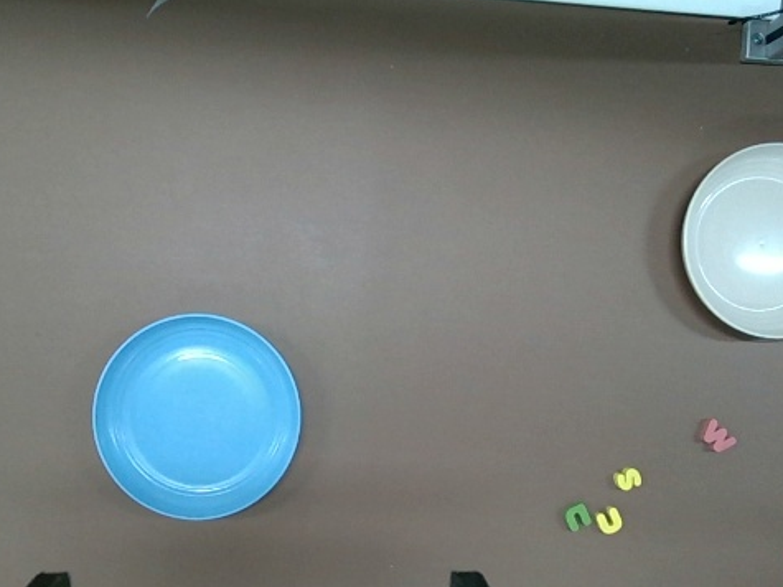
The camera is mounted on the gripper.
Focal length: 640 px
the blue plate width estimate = 200 millimetres
